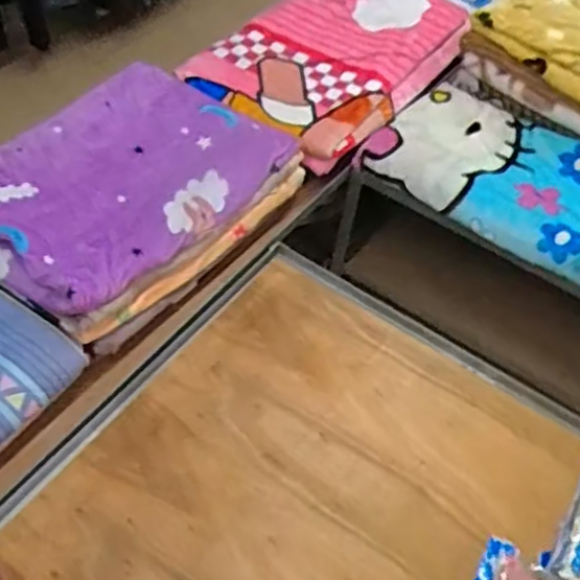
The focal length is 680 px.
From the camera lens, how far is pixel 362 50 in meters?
1.769

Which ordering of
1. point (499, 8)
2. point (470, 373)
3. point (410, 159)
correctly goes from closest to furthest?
point (470, 373) < point (410, 159) < point (499, 8)

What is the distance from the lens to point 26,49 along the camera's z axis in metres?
2.175

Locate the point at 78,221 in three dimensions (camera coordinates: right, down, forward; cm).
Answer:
(-40.3, -13.2, 128.5)

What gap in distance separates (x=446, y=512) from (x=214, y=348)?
525mm

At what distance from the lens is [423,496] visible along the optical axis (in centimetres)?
122.8

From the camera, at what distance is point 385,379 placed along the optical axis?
1.365 metres

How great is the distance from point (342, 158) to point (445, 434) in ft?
2.230

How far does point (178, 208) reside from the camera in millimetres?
1301

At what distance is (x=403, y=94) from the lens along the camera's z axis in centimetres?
174.4

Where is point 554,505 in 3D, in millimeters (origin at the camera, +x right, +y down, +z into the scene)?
(477, 389, 1237)

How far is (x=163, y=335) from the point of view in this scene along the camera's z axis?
1.313 m

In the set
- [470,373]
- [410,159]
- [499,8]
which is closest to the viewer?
[470,373]

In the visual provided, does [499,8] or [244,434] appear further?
[499,8]

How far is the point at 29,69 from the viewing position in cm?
217.5

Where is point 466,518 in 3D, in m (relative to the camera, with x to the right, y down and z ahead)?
(0.315, 0.409, 1.214)

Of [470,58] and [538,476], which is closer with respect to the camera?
[538,476]

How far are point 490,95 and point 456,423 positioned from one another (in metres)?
0.907

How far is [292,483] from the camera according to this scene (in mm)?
1202

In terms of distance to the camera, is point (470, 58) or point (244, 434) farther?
point (470, 58)

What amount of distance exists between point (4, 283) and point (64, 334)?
146mm

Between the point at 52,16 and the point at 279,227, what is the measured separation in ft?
3.968

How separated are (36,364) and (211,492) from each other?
37.9 centimetres
